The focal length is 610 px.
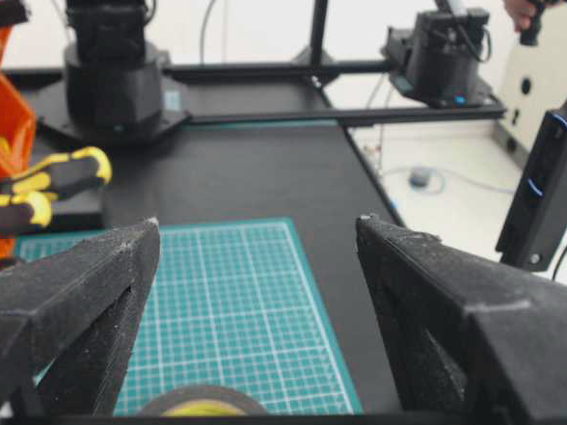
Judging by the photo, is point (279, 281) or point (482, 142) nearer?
point (279, 281)

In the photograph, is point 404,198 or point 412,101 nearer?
point 412,101

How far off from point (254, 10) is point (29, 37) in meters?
0.715

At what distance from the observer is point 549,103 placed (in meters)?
2.037

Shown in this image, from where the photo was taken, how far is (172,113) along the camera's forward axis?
0.822m

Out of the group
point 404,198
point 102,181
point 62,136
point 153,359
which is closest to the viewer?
point 102,181

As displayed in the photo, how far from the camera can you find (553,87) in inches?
78.74

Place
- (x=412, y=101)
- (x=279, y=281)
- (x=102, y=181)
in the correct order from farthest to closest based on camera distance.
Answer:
(x=412, y=101), (x=279, y=281), (x=102, y=181)

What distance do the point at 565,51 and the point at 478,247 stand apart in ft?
2.235

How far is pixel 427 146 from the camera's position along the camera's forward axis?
7.592 ft

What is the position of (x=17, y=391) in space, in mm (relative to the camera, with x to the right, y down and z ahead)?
(-38, 26, 88)

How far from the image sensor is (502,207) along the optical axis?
204.6 centimetres

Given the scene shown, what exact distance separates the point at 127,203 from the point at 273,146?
0.221 m

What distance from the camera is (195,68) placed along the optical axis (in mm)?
950

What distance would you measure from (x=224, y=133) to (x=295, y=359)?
38.5cm

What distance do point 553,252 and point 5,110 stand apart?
1.533 feet

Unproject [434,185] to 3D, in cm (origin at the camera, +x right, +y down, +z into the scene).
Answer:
(51.7, -9.3, 211.3)

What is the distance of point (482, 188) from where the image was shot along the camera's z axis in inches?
83.53

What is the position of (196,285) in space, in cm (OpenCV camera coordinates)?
(-8.6, 7.3, 60.7)

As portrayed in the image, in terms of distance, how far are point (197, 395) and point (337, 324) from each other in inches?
6.41

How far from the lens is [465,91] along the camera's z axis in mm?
933

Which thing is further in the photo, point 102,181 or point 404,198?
point 404,198

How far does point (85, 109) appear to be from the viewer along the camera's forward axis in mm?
785
